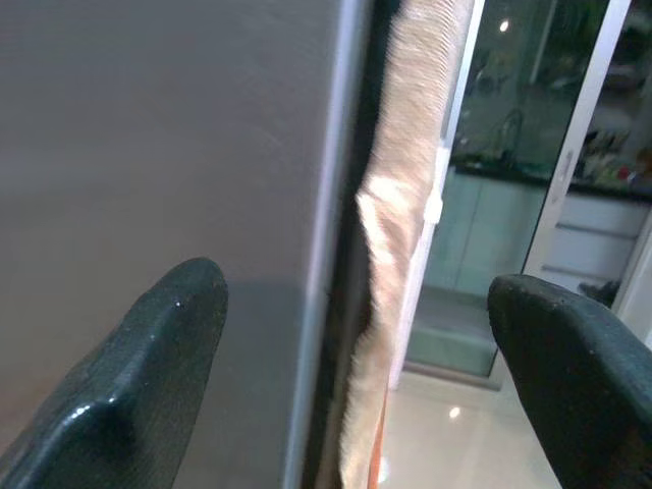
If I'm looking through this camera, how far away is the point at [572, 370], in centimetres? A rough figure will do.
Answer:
Around 7 cm
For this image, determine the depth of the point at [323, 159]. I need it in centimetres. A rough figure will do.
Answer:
Around 18 cm
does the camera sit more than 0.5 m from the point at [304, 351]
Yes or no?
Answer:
No
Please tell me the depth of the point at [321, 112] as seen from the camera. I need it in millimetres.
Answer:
Around 174 mm
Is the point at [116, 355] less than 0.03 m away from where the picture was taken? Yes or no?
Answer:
No
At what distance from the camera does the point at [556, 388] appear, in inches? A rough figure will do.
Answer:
Around 3 in
